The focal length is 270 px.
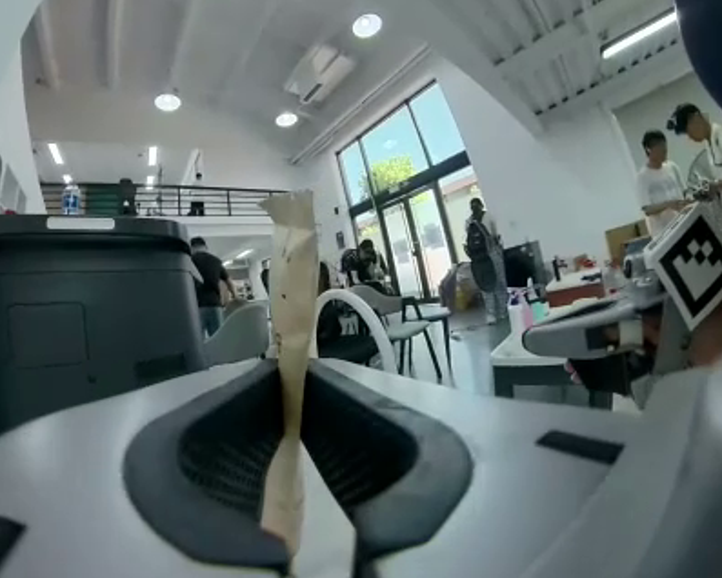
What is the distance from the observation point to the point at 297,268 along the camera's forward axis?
0.331 feet

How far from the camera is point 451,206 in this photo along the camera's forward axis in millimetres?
5140

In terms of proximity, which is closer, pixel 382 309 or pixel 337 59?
pixel 382 309

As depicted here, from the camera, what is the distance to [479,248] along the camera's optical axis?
3.23 m

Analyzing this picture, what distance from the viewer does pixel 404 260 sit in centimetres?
606.1

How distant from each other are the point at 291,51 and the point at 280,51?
219mm

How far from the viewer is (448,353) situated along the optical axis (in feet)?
8.14

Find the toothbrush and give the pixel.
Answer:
[291,293]

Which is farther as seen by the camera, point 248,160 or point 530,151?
point 248,160

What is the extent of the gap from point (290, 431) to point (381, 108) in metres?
6.32

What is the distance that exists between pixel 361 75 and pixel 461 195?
10.402 feet

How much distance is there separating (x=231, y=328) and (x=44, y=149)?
5.95 meters

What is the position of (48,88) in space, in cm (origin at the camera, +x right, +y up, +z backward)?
(-574.6, 360.1, -207.2)

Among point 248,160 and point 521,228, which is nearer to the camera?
point 521,228

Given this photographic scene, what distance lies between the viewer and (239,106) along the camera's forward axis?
487.3cm

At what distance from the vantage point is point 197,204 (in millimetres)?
4621

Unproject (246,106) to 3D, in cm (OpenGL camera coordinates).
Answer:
(-246.3, 415.9, -496.1)

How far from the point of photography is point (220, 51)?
3409 mm
